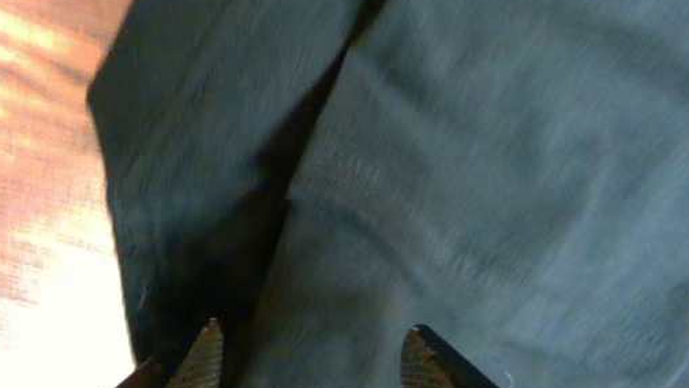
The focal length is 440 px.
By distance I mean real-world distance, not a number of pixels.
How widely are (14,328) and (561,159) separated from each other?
0.597 feet

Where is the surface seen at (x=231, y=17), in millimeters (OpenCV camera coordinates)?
(-31, -48, 116)

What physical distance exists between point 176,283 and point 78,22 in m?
0.078

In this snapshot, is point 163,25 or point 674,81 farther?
point 674,81

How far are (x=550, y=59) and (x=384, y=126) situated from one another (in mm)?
58

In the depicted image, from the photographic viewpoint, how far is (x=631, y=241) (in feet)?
0.572

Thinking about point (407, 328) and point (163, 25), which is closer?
point (163, 25)

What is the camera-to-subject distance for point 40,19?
105 millimetres

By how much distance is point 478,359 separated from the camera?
0.571 ft

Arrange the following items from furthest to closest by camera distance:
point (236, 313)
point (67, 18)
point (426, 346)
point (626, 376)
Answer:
point (626, 376), point (236, 313), point (67, 18), point (426, 346)

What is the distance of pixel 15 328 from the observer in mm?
126

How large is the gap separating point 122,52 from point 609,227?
0.173 meters

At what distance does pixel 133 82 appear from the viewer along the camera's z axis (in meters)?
0.114

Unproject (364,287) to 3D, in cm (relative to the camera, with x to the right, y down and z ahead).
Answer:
(0.6, 3.0, 14.6)

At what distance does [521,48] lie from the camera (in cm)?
13.9

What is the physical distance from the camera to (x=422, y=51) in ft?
0.428

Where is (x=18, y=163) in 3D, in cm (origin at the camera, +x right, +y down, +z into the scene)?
(-8.8, -0.8, 11.3)

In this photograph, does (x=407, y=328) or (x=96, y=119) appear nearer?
(x=96, y=119)

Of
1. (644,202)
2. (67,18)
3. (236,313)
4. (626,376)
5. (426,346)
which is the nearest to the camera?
(426,346)

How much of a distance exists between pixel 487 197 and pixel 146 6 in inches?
4.67

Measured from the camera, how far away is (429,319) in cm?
16.0

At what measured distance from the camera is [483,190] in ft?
0.496

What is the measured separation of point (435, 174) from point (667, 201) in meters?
0.096
